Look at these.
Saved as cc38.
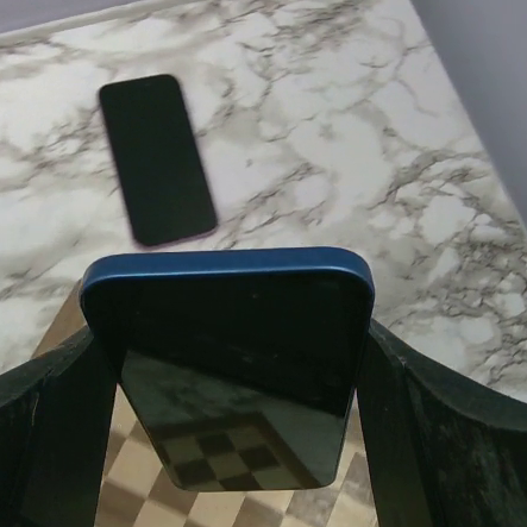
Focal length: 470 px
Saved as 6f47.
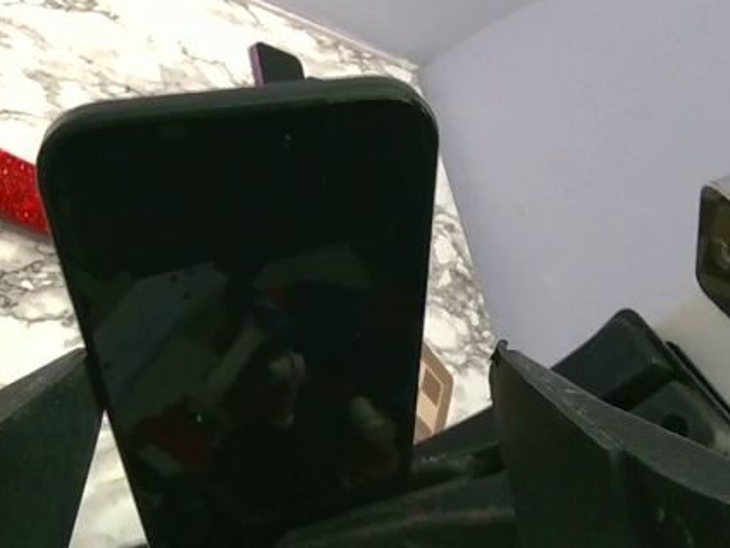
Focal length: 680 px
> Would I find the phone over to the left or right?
left
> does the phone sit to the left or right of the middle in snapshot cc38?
left
